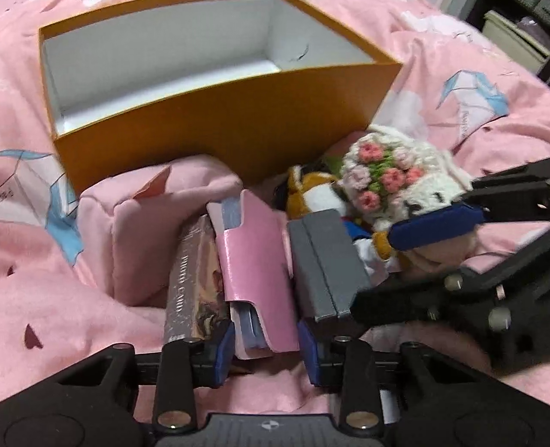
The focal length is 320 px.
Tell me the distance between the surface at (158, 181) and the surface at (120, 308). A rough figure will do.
3 inches

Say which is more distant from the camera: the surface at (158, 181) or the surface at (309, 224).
The surface at (309, 224)

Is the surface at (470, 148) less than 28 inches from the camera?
Yep

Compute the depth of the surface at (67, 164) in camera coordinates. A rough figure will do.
6 inches

